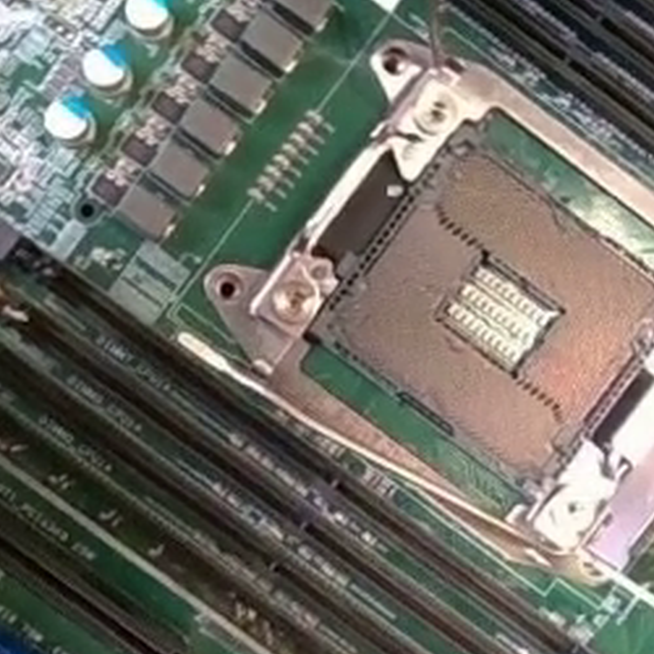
estimated width of the empty CPU socket: 0.06 meters.
the empty CPU socket z distance from camera: 0.21 meters.
